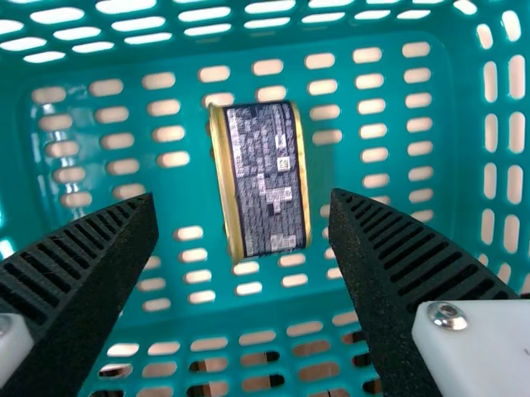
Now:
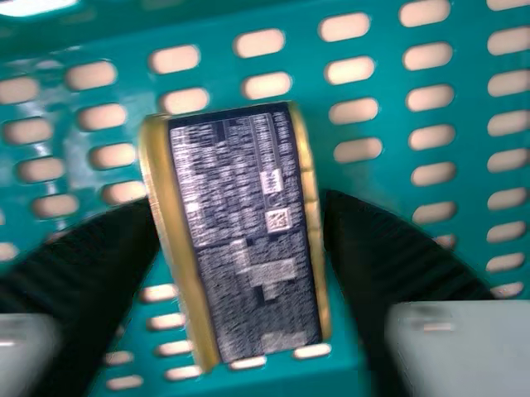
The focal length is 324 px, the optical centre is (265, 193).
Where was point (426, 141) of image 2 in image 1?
[369, 133]
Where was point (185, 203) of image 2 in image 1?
[233, 150]
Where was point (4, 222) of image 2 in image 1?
[85, 177]
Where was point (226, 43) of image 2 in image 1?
[246, 66]
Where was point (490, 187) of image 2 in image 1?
[409, 164]
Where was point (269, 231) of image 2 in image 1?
[278, 169]
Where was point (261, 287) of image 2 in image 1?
[272, 204]
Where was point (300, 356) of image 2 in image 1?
[286, 285]
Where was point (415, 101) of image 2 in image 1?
[362, 108]
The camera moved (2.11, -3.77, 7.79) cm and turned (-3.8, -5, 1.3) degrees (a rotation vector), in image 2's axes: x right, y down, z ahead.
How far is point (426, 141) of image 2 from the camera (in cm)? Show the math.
Same point in image 1: (369, 133)
Lens distortion: small
With the camera's turn undone = (369, 133) rotated by (3.8, 5, -1.3) degrees = (401, 105)
Parallax in y = 105 − 141 = -36 px
Pixels from centre = 105 − 193 = -88 px
Depth = (focal length × move down − pixels from centre × move ahead) / parallax = (324 × (-3.77) − (-88) × 7.79) / (-36) = (-1221.48 − (-685.52)) / (-36) = -535.96 / (-36) = 14.9 cm
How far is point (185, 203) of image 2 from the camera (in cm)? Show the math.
Same point in image 1: (233, 150)
Lens distortion: small
With the camera's turn undone = (233, 150) rotated by (3.8, 5, -1.3) degrees = (260, 129)
Parallax in x = 260 − 185 = 75 px
Pixels from centre = 260 − 265 = -5 px
Depth = (focal length × move right − pixels from centre × move ahead) / parallax = (324 × 2.11 − (-5) × 7.79) / 75 = (683.64 − (-38.95)) / 75 = 722.59 / 75 = 9.6 cm
